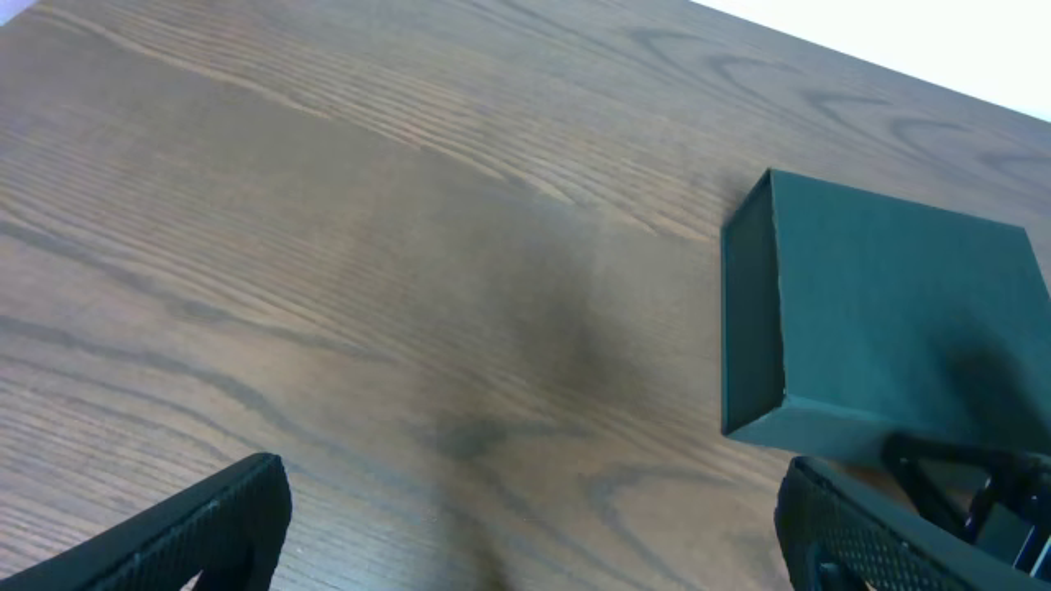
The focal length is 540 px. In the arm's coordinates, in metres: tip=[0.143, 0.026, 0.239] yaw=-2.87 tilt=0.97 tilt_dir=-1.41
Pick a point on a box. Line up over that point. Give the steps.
Box: at (889, 306)
Where the gripper would land: (460, 556)
Offset right in the image ≈ 0.259 m
Offset up in the image ≈ 0.142 m
Image right, in the arm's axes = (cos(yaw), sin(yaw)) = (cos(-2.87), sin(-2.87)) = (-0.963, -0.268)
Image up, in the arm's axes = (-sin(yaw), cos(yaw)) = (0.268, -0.963)
Move = offset right × image right + offset up × image up = 0.259 × (-0.963, -0.268) + 0.142 × (0.268, -0.963) = (-0.211, -0.206) m
Target = tip + move = (0.143, 0.026) + (-0.211, -0.206) = (-0.068, -0.180) m
Distance to move = √((-0.211)² + (-0.206)²) = 0.295 m
Lined up already (within 0.02 m)? 0.295 ≥ 0.02, so no
